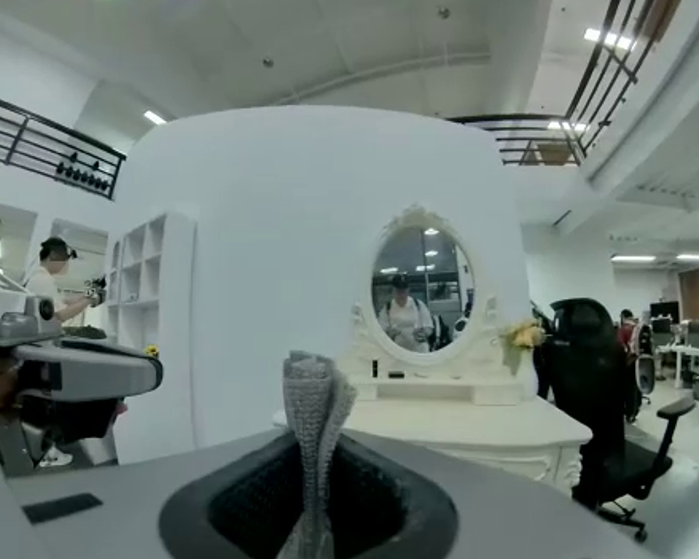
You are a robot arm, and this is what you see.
So how far away from us is point (357, 155) in this picture (feet)?
Answer:
4.3ft, roughly.
Report the depth value at point (417, 402). [feet]
Answer:
Estimated at 2.9ft.
Quick one: depth of point (445, 198) (feet)?
Answer:
About 3.7ft from the camera.
